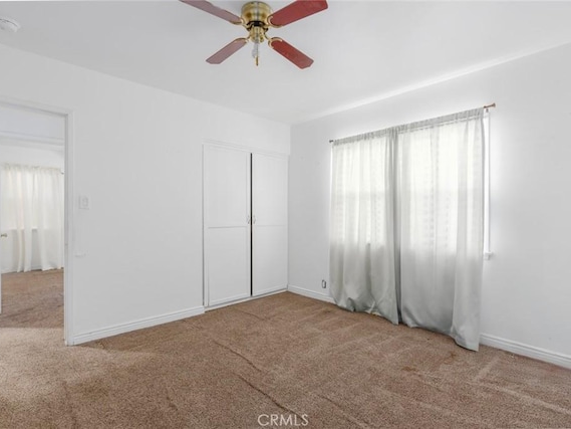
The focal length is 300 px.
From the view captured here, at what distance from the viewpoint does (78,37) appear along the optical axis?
2363 millimetres

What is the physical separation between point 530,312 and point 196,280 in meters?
3.39

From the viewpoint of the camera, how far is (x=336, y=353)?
2644 mm

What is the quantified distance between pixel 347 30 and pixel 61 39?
7.33 feet

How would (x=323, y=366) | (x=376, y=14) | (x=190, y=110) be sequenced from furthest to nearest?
1. (x=190, y=110)
2. (x=323, y=366)
3. (x=376, y=14)

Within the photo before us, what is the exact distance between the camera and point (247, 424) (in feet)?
5.78

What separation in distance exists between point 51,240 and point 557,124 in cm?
834

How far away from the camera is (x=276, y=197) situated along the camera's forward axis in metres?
4.60

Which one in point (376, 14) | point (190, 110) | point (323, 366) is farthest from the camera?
point (190, 110)

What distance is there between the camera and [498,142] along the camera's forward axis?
8.90 feet

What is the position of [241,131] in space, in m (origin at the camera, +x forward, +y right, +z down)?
(4.13, -0.60, -1.15)

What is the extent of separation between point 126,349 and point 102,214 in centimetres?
129

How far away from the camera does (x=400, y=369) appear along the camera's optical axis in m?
2.36

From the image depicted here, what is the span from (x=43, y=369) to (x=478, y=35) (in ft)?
13.9

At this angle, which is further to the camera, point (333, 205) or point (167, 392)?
point (333, 205)

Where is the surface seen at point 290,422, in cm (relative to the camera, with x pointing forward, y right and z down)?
(178, 3, 123)

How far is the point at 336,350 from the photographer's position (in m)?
2.70

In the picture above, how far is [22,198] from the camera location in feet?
20.0

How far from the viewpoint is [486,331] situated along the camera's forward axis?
2.79 meters

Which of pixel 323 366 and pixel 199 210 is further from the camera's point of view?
pixel 199 210

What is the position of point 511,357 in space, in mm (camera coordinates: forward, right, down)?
(2546, 1940, 1223)

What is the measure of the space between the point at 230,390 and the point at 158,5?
104 inches

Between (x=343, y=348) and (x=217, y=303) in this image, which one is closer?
(x=343, y=348)
